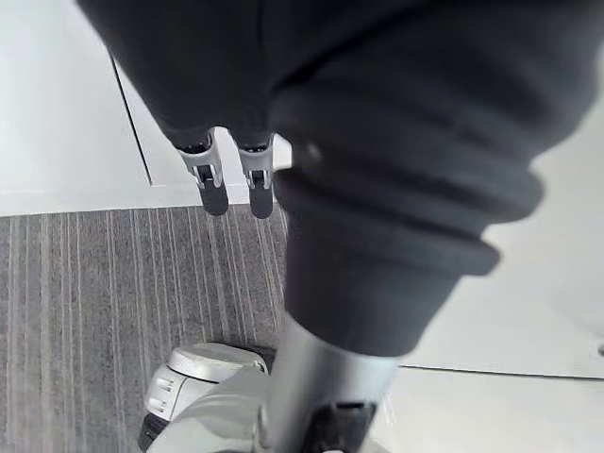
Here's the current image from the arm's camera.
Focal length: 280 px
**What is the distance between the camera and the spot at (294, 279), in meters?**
The camera is 0.081 m from the spot at (294, 279).

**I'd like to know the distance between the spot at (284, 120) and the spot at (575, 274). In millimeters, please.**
~299 mm

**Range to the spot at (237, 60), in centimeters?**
6.0 cm.

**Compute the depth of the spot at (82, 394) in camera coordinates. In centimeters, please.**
Approximately 56.2 cm.

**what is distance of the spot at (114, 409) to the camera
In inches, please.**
Roughly 22.3 in from the viewpoint.

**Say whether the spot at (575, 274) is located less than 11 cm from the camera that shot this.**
No

